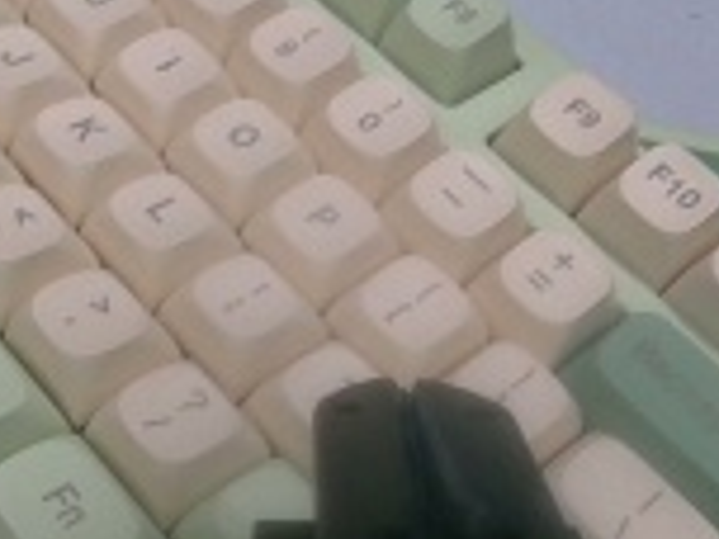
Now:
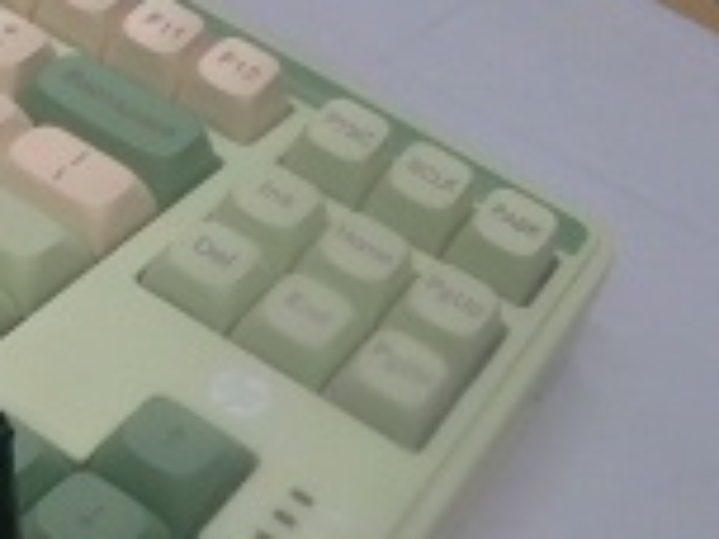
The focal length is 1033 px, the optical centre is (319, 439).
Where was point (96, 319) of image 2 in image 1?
out of view
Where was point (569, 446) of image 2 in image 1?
out of view
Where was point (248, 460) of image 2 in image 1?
out of view
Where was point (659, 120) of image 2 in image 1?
out of view
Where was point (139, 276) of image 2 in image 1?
out of view
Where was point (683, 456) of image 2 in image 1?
out of view
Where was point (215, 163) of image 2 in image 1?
out of view
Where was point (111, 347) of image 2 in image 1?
out of view
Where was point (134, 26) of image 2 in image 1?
out of view
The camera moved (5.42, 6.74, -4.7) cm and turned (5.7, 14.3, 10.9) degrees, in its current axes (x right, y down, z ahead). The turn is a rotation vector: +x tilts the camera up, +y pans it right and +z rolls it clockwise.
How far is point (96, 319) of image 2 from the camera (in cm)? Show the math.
Match in image 1: out of view, so can't triangulate
Estimated depth ≈ 17.2 cm
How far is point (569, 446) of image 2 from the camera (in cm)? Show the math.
Match in image 1: out of view, so can't triangulate
Estimated depth ≈ 22.1 cm
